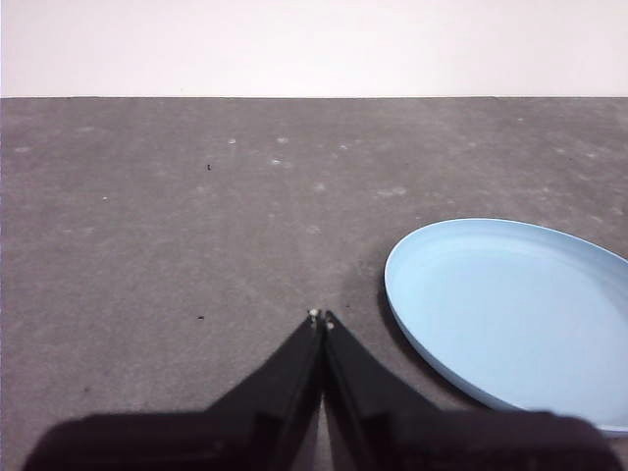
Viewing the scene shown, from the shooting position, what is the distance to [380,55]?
29.77 inches

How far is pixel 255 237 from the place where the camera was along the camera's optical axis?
387mm

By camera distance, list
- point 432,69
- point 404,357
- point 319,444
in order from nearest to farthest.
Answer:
point 319,444, point 404,357, point 432,69

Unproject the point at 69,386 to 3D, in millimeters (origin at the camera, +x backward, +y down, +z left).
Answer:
(-249, 83, 140)

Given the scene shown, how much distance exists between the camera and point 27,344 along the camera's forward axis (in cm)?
27.2

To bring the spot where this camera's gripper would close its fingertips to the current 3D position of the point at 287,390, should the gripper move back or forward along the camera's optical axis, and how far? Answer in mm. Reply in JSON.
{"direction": "back", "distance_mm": 37}

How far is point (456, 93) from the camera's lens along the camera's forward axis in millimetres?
822

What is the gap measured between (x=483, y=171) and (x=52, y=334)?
471 millimetres

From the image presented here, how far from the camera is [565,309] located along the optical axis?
0.324 m

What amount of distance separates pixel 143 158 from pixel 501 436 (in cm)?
52.7

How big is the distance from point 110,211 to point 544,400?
37.4 cm

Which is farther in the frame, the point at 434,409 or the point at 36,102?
the point at 36,102

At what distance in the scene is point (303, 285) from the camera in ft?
1.103

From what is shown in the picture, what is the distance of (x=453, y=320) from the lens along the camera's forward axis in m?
0.309

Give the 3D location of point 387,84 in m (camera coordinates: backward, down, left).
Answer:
(-0.787, -0.267, -0.115)

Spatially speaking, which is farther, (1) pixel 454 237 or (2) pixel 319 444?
(1) pixel 454 237

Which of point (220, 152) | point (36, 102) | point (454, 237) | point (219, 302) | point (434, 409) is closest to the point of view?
point (434, 409)

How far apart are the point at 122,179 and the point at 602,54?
34.07 inches

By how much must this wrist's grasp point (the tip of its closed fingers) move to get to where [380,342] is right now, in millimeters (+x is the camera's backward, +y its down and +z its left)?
(-167, 40, -37)

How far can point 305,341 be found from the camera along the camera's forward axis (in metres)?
0.108

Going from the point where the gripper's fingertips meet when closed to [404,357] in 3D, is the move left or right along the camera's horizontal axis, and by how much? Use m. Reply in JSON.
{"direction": "right", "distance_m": 0.051}

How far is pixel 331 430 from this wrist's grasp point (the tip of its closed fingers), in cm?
2.2

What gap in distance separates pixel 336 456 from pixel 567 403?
8.27 inches

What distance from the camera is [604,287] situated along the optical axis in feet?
1.123

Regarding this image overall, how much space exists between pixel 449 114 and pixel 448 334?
52.0 cm

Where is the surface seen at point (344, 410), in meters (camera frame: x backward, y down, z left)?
(-0.086, 0.034, -0.004)

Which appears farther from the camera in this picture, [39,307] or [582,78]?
[582,78]
